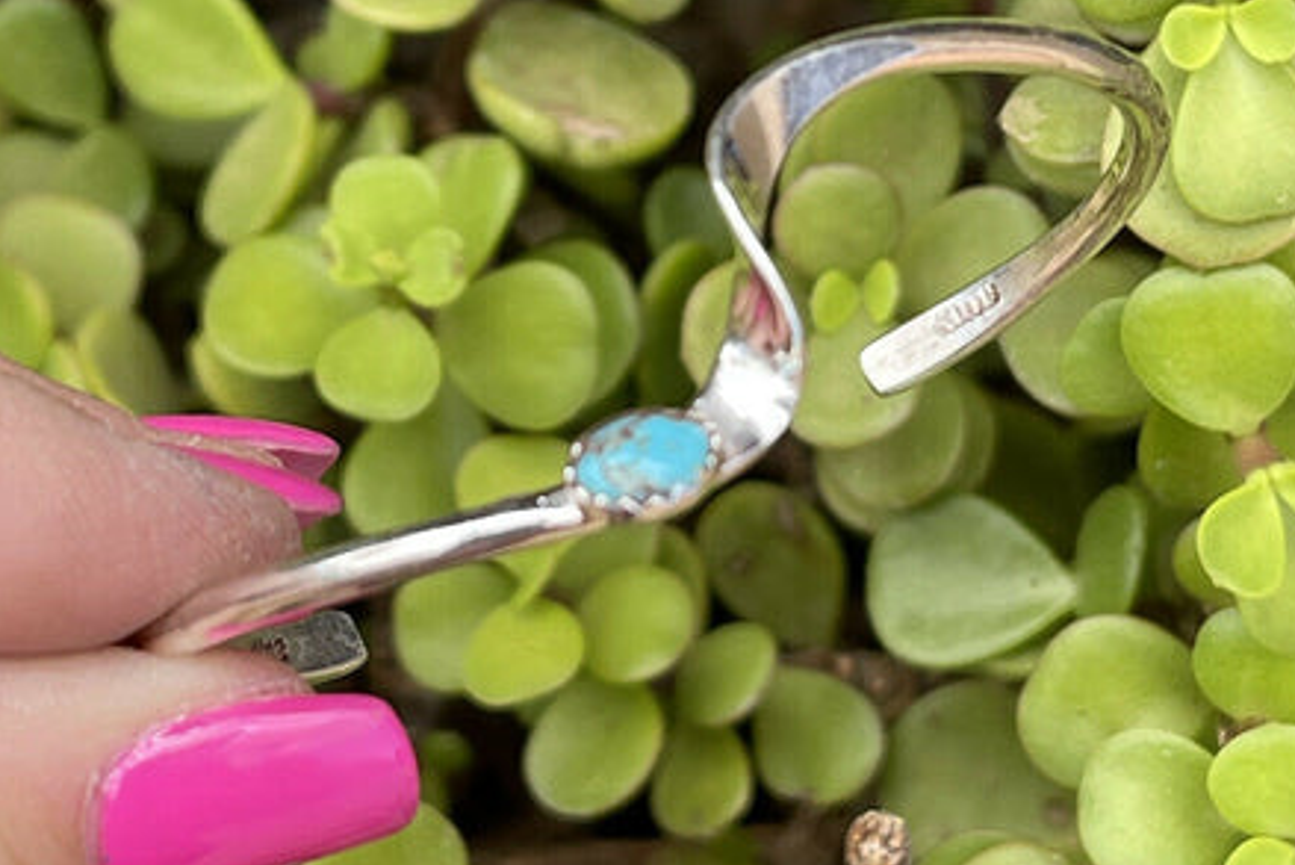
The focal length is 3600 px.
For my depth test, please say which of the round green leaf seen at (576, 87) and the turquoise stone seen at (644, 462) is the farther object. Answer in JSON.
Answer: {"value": "round green leaf"}
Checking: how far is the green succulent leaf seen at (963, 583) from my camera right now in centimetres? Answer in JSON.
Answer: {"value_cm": 24.7}
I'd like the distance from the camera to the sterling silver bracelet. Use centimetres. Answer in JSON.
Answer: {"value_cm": 22.5}
